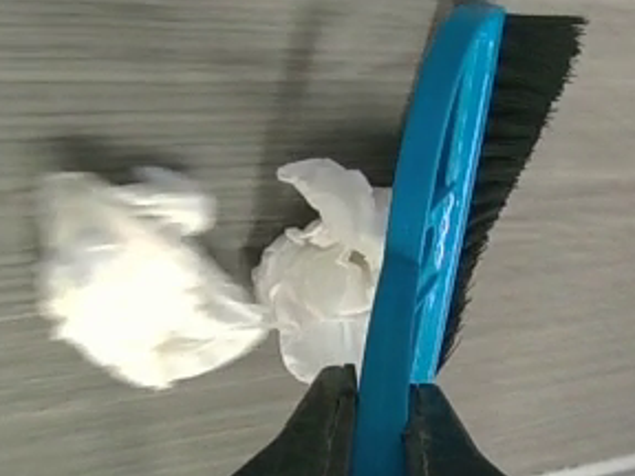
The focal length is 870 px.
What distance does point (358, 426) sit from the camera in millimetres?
114

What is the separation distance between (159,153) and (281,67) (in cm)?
3.3

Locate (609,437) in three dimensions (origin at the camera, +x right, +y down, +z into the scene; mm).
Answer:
(125, 85, 355)

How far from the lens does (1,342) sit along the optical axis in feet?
0.704

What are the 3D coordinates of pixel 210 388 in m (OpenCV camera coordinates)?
(-0.030, 0.044, 0.251)

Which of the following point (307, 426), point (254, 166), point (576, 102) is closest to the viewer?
point (307, 426)

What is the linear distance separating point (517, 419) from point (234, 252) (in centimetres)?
15.3

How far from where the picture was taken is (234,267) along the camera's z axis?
223 mm

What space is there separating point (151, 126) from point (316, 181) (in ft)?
0.127

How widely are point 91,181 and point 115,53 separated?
2.9 cm

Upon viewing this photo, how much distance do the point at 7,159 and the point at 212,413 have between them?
105mm

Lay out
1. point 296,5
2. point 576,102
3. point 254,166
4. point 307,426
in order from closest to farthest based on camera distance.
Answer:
point 307,426 → point 296,5 → point 254,166 → point 576,102

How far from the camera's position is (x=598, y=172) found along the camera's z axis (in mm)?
247

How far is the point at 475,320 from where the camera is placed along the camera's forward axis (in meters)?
0.271

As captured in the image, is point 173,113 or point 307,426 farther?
point 173,113

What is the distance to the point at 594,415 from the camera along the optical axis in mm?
338

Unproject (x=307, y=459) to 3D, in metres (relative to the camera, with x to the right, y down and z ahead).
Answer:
(-0.001, 0.026, 0.100)

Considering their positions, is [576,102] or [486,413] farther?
[486,413]

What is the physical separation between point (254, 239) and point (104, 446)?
0.081 meters

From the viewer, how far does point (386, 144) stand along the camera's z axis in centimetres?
21.4

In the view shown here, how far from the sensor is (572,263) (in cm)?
27.0

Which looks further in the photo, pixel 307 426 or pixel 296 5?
pixel 296 5

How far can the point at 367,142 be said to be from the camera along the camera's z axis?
0.212 metres
